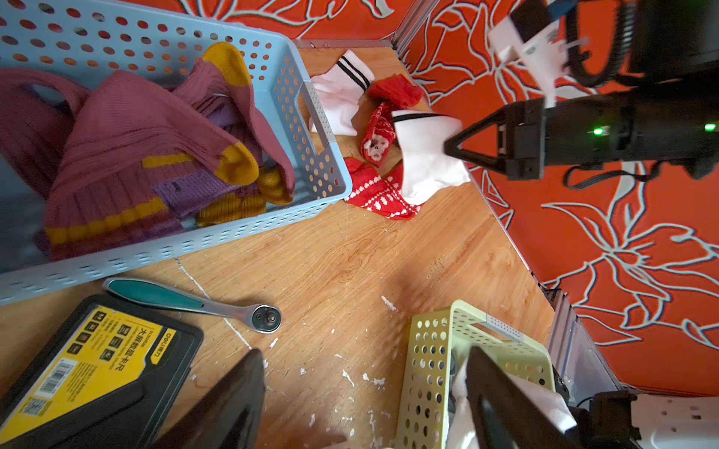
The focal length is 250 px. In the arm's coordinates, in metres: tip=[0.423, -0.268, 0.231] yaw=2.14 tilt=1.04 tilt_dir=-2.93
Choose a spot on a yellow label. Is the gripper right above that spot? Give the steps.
Yellow label: pixel (89, 370)
Spot straight below the gripper: (259, 357)
Error right in the picture ≈ -0.118 m
Error up in the picture ≈ -0.006 m
Picture right, in the arm's axes = (cos(yaw), sin(yaw)) = (cos(2.14), sin(2.14)) = (-0.539, 0.842)
Picture up, in the arm's axes = (-sin(yaw), cos(yaw)) = (-0.842, -0.539)
Move = error right × picture right + error up × picture up = -0.118 × (-0.539, 0.842) + (-0.006) × (-0.842, -0.539) = (0.069, -0.096) m
Goal = tip + move = (0.423, -0.268) + (0.069, -0.096) = (0.492, -0.364) m
Distance to move = √(0.069² + (-0.096)²) = 0.118 m
Lined up (within 0.02 m)? 0.118 ≥ 0.02, so no
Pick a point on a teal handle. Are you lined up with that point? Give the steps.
Teal handle: pixel (187, 302)
Spot straight below the gripper: (259, 357)
Error right in the picture ≈ -0.073 m
Error up in the picture ≈ 0.043 m
Picture right, in the arm's axes = (cos(yaw), sin(yaw)) = (cos(2.14), sin(2.14)) = (-0.539, 0.842)
Picture up, in the arm's axes = (-sin(yaw), cos(yaw)) = (-0.842, -0.539)
Move = error right × picture right + error up × picture up = -0.073 × (-0.539, 0.842) + 0.043 × (-0.842, -0.539) = (0.003, -0.085) m
Goal = tip + move = (0.423, -0.268) + (0.003, -0.085) = (0.426, -0.353) m
Distance to move = √(0.003² + (-0.085)²) = 0.085 m
Lined up (within 0.02 m)? 0.085 ≥ 0.02, so no
